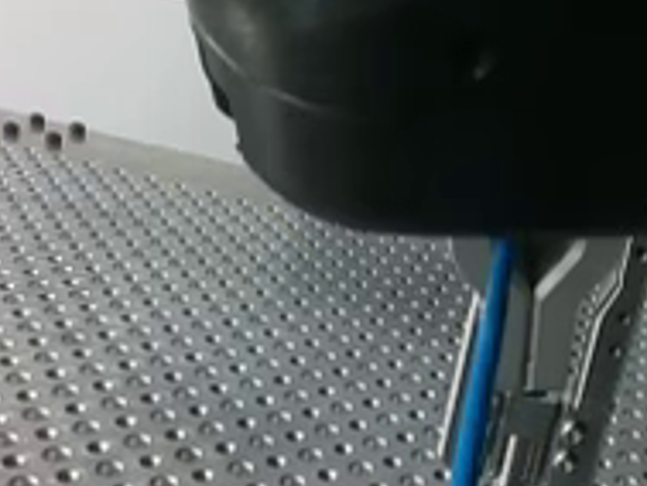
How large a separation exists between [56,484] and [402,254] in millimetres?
293

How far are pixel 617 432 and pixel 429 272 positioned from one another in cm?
17.7

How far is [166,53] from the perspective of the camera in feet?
4.051

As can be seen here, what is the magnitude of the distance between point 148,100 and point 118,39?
0.075m

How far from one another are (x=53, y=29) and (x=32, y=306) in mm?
843

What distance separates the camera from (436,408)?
44.6cm

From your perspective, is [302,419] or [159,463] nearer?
[159,463]

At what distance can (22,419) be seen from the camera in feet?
1.314

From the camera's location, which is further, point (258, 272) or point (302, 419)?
point (258, 272)

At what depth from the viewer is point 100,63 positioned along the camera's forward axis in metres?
1.264

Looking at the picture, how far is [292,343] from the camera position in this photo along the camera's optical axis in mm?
487

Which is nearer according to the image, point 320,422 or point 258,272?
point 320,422

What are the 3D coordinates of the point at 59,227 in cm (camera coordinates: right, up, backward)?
(-14.0, 0.7, -58.4)

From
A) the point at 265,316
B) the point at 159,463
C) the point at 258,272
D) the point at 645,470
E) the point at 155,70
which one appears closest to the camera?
the point at 159,463

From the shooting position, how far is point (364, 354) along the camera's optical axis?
48.6 cm

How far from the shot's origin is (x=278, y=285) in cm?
54.7

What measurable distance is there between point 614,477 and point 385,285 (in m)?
0.193

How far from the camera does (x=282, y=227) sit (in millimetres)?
628

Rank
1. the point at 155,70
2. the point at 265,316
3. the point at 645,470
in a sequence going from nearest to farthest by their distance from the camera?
the point at 645,470, the point at 265,316, the point at 155,70

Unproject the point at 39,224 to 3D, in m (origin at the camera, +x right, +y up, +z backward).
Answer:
(-0.150, 0.009, -0.583)

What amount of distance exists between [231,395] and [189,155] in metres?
0.327

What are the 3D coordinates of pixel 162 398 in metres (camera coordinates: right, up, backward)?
(-0.064, -0.063, -0.427)

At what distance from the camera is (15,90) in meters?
1.309
